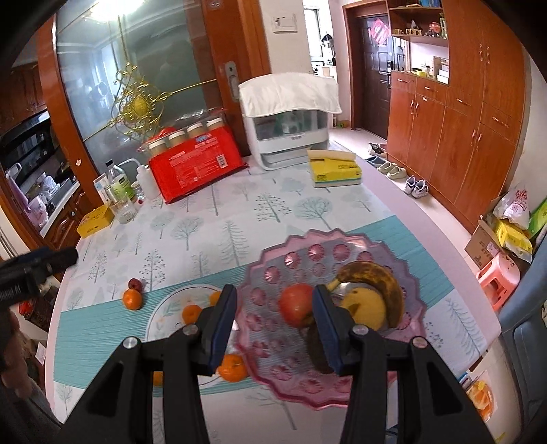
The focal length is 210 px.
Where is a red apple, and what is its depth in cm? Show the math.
Location: (295, 303)
Edges: (293, 327), (296, 283)
Size in the image = √((296 - 293)² + (327 - 283)²) = 44 px
Real size ≈ 6.2 cm
Depth = focal length · real size / size in the image = 210 · 6.2 / 44 = 29.6 cm
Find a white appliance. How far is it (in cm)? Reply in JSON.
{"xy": [291, 136], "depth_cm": 56.0}
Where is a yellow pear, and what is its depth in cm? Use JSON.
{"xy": [368, 307], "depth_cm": 24.4}
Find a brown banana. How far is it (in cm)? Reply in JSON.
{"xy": [376, 277], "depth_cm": 27.6}
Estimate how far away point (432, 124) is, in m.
1.204
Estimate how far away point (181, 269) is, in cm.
41.6
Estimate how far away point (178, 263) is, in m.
0.429
